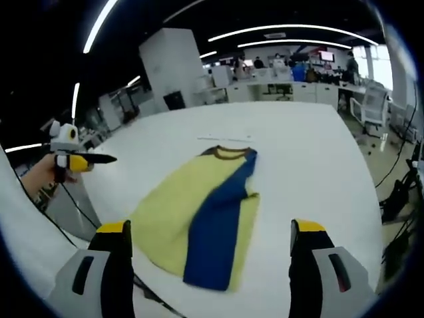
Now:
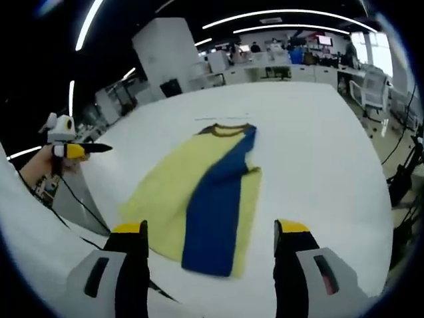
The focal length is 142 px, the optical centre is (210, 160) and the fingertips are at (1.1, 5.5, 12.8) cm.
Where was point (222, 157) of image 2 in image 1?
[224, 180]
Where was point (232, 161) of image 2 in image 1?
[233, 186]
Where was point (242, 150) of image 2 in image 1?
[243, 174]
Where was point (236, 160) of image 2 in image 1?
[237, 185]
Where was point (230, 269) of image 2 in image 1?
[227, 283]
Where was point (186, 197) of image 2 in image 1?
[189, 217]
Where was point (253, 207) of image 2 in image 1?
[251, 230]
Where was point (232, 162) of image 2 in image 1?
[233, 186]
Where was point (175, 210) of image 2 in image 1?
[178, 229]
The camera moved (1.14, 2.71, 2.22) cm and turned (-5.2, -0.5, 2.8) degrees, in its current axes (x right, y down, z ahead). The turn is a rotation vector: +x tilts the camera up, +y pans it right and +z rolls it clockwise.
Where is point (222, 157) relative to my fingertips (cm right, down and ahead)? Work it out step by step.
Same point in image 1: (224, 180)
Lens distortion: small
Without the rotation = (224, 180) rotated by (5.2, 0.5, -2.8) degrees = (226, 166)
Shift in y = 166 - 157 = 9 px, too small to triangulate
Depth ≈ 35.4 cm
Right of the camera = (x - centre x) * depth / focal length = (222 - 210) * 35.4 / 142 = 3.0 cm
Down from the camera = (y - centre y) * depth / focal length = (157 - 160) * 35.4 / 142 = -0.7 cm
From the fingertips = (right, down, depth) - fingertips = (3.0, -0.7, 35.4) - (1.1, 5.5, 12.8) = (1.9, -6.2, 22.6) cm
Is that point where the fingertips would close? no
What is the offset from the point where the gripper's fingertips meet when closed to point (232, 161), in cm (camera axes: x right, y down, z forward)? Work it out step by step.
Same point in image 1: (233, 186)
Lens distortion: small
Without the rotation = (233, 186) rotated by (5.2, 0.5, -2.8) degrees = (235, 172)
Shift in y = 172 - 161 = 11 px
Pixels from centre = 172 - 160 = 12 px
Depth = (focal length * move down - pixels from centre * move ahead) / shift = (142 * 2.71 - 12 * 2.22) / 11 = (384.82 - 26.64) / 11 = 358.18 / 11 = 32.6 cm
Right of the camera ≈ 5.0 cm
Down from the camera ≈ 0.4 cm
From the fingertips = (right, down, depth) - fingertips = (5.0, 0.4, 32.6) - (1.1, 5.5, 12.8) = (3.9, -5.1, 19.8) cm
Is that point where the fingertips would close? no
